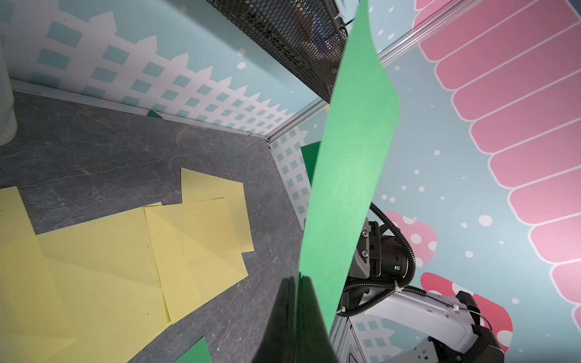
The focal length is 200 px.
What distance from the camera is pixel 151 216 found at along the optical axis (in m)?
0.368

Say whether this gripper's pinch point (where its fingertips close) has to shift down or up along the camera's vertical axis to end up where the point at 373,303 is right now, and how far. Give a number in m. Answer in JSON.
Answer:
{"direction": "down", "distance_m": 0.144}

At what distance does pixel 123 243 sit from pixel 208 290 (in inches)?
6.65

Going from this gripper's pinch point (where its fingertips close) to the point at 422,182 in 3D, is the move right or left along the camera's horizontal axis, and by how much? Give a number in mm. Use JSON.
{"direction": "right", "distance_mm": 431}

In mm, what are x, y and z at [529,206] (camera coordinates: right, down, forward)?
(659, 80, 564)

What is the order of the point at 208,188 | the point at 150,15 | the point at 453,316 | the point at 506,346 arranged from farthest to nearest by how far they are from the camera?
the point at 506,346 > the point at 208,188 > the point at 453,316 > the point at 150,15

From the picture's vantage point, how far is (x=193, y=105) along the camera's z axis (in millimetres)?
538

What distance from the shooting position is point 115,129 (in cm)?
37.9

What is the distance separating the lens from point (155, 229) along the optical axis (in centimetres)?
36.6

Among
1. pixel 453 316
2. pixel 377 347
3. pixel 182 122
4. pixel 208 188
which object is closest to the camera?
pixel 453 316

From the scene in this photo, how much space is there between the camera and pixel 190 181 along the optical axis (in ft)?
1.542

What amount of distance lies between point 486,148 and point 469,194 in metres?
0.135

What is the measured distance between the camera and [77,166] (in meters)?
0.312

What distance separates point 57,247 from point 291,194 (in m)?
0.706

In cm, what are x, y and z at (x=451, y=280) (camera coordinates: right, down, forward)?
(51.1, 31.4, 65.3)

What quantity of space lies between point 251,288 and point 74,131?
1.433 ft

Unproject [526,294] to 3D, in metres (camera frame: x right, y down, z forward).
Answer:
(0.661, 0.317, 0.575)

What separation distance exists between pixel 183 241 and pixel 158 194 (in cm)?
10.0

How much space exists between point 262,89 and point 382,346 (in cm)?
95.4

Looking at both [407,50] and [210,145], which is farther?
[407,50]

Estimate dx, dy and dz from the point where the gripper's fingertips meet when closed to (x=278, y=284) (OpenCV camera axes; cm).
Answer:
(-4.2, 23.3, 47.1)

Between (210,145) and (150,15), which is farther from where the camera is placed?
(210,145)

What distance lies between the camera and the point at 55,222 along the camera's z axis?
0.884 feet

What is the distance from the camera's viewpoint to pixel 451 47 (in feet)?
2.084

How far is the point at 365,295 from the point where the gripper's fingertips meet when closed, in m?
0.302

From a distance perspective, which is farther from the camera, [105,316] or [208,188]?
[208,188]

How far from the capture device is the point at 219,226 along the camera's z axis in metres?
0.484
